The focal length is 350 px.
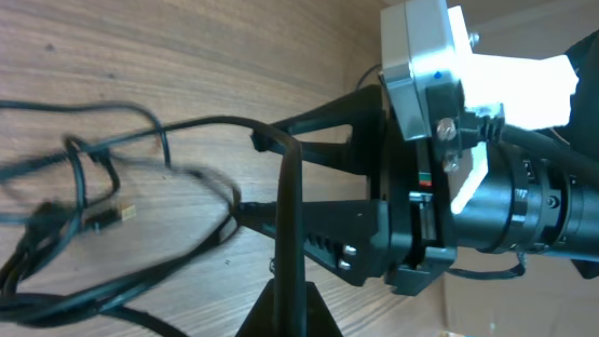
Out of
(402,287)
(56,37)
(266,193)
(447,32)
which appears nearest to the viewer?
(447,32)

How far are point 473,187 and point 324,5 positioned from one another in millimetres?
518

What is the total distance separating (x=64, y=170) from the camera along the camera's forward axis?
11.54 inches

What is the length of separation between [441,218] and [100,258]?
295 millimetres

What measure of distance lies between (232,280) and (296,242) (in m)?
0.367

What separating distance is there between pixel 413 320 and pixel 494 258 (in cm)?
25.8

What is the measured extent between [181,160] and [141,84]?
8.6cm

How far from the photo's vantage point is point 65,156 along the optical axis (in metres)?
0.294

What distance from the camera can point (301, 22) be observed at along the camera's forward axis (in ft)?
1.777

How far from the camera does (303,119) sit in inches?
7.79

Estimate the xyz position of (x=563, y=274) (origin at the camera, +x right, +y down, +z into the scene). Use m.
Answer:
(0.581, 0.234, 0.767)

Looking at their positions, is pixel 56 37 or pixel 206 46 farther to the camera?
pixel 206 46

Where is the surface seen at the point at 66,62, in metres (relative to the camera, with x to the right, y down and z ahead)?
(-0.202, -0.092, 0.299)

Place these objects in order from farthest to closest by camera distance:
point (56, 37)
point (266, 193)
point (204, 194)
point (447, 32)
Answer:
point (266, 193), point (204, 194), point (56, 37), point (447, 32)

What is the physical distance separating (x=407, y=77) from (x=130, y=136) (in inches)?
11.74

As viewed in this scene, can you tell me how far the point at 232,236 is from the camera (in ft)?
1.378

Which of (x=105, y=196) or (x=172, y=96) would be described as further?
(x=172, y=96)

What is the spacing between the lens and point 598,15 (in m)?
0.725

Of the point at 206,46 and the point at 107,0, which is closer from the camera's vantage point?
the point at 107,0

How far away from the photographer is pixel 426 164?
0.530ft

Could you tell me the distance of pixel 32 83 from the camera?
28.0 centimetres

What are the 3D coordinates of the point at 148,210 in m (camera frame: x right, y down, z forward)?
(-0.151, 0.041, 0.345)

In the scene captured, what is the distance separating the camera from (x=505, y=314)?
842 mm
